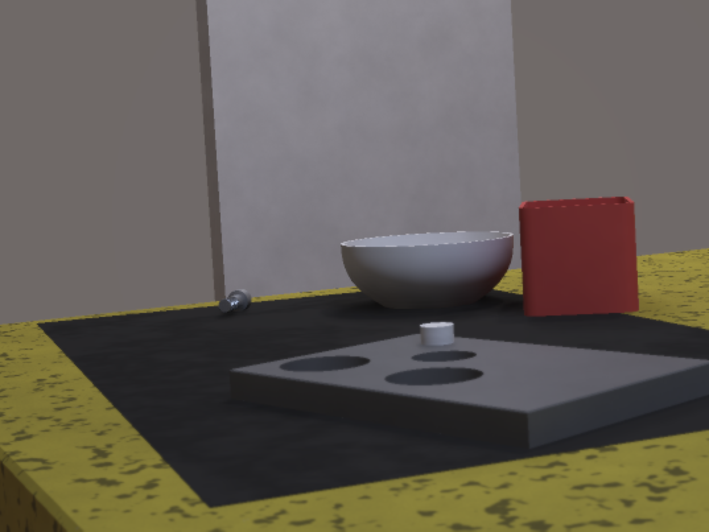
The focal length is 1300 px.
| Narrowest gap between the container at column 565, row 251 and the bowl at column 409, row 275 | 0.007 meters |
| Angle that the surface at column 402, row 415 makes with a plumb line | 0° |
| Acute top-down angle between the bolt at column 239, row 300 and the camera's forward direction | 15° |
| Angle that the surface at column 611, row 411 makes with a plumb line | 0° |
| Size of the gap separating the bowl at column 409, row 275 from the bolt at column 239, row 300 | 0.059 meters |
